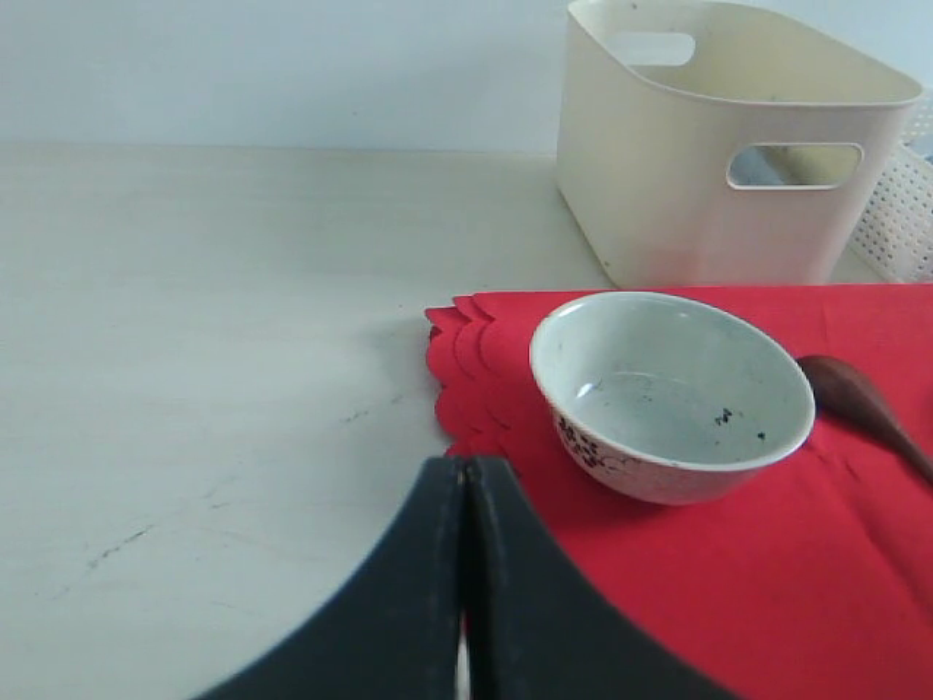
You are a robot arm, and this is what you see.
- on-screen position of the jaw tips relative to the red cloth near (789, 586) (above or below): Above
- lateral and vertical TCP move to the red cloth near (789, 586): 127mm to the right and 129mm down
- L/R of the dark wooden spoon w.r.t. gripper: Right
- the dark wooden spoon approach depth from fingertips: 224mm
